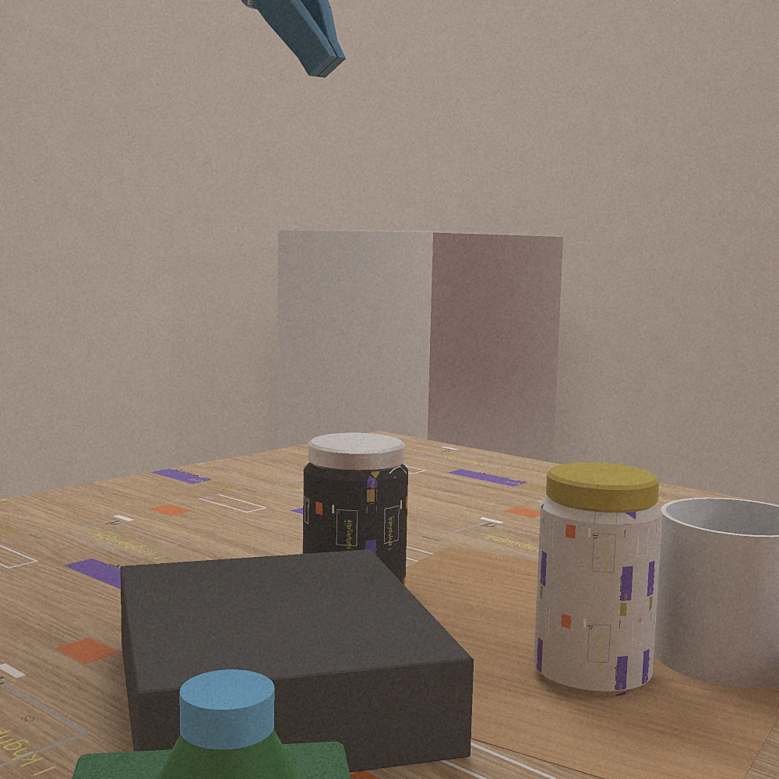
Prompt: Range to the jar at pixel (357,497)? Write numbers in words.
Response: Sixty-nine centimetres

Prompt: Judging from the image, how far is the point at (337,470) from the box at pixel (312,650)? Write numbers in words.
Response: Twenty-one centimetres

Prompt: Depth estimate for the point at (33,628), please. Write numbers in words.
Response: Sixty-five centimetres

Prompt: Could you estimate how far the box at pixel (312,650) is from the camera? Write numbers in words.
Response: Fifty centimetres

Prompt: Depth reading at the point at (128,710)? Write numbers in words.
Response: Fifty-four centimetres

Prompt: whether the point at (320,512) is farther from the viewer than the point at (326,665)
Response: Yes

Prompt: What distance separates the point at (337,470) from the camera? Write numbers in words.
Response: Seventy centimetres

Prompt: Does the point at (232,49) sit beyond the 130 centimetres mark from the camera?
Response: Yes

